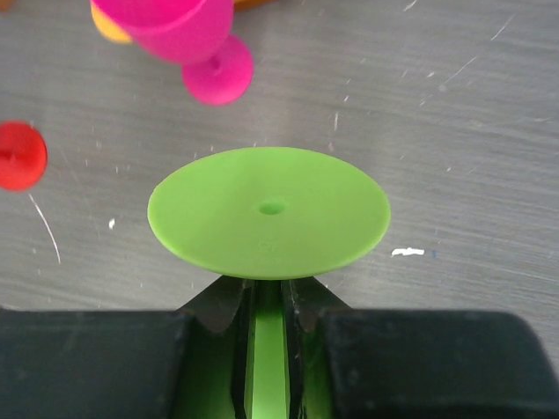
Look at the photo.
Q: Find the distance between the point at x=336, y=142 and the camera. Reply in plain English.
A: Roughly 350 millimeters from the viewpoint.
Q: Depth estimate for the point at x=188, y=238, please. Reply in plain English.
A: The camera is 93 millimeters from the point at x=188, y=238.
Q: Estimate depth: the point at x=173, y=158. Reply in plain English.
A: The camera is 358 millimeters from the point at x=173, y=158.
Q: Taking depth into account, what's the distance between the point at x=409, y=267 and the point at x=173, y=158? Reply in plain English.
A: 265 millimeters or so.
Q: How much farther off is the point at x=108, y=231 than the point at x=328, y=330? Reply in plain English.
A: 323 millimeters farther.
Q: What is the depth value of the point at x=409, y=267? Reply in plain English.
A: Estimated at 348 millimeters.
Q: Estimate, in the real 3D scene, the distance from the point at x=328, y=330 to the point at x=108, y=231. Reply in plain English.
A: I get 373 millimeters.
